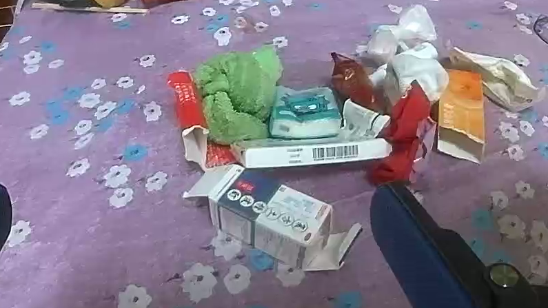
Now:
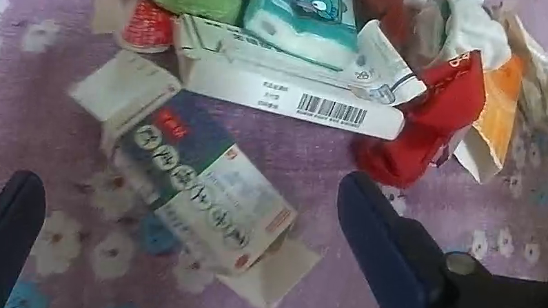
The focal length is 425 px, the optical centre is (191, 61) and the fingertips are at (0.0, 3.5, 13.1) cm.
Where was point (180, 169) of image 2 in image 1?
[256, 204]
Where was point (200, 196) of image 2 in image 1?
[272, 212]
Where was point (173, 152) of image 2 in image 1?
[250, 197]
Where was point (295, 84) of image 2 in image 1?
[307, 145]
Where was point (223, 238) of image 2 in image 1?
[292, 229]
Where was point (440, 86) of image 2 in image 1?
[400, 115]
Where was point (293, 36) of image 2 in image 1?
[300, 126]
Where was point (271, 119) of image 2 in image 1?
[301, 168]
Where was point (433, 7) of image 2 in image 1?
[390, 77]
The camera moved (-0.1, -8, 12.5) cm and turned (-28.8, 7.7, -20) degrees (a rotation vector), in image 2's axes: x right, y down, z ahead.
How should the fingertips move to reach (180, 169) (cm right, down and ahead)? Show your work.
In image 1: (256, 204)
Lens distortion: small
Corrected for the turn = (256, 204) rotated by (28.8, -7.7, 20) degrees = (183, -9)
Disparity in y = -9 − 169 = -178 px
Pixels from centre = -9 − 61 = -70 px
Depth = (focal length × move down − pixels from centre × move ahead) / disparity = (425 × (-8) − (-70) × 12.5) / (-178) = (-3400 − (-875)) / (-178) = -2525 / (-178) = 14.2 cm
Right of the camera = (x − centre x) × depth / focal length = (180 − 191) × 14.2 / 425 = -0.4 cm
Down from the camera = (y − centre y) × depth / focal length = (169 − 61) × 14.2 / 425 = 3.6 cm
From the fingertips = (right, down, depth) − fingertips = (-0.4, 3.6, 14.2) − (0.0, 3.5, 13.1) = (-0.4, 0.1, 1.1) cm
Would closing now pinch that exact spot? maybe
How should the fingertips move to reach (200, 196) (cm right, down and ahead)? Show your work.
In image 1: (272, 212)
Lens distortion: small
Corrected for the turn = (272, 212) rotated by (28.8, -7.7, 20) degrees = (195, 3)
Disparity in y = 3 − 196 = -193 px
Pixels from centre = 3 − 61 = -58 px
Depth = (focal length × move down − pixels from centre × move ahead) / disparity = (425 × (-8) − (-58) × 12.5) / (-193) = (-3400 − (-725)) / (-193) = -2675 / (-193) = 13.9 cm
Right of the camera ≈ 0.3 cm
Down from the camera ≈ 4.6 cm
From the fingertips = (right, down, depth) − fingertips = (0.3, 4.6, 13.9) − (0.0, 3.5, 13.1) = (0.3, 1.1, 0.8) cm
Would closing now pinch that exact spot? maybe
